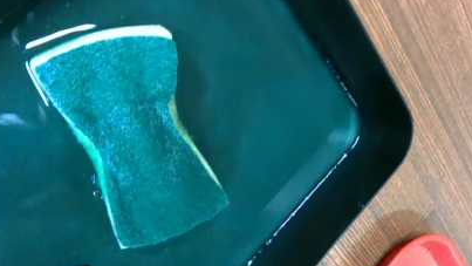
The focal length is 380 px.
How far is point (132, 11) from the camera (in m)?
0.17
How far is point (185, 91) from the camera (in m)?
0.19
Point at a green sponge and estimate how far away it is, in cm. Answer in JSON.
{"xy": [105, 74], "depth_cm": 14.7}
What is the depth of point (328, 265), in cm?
26.9
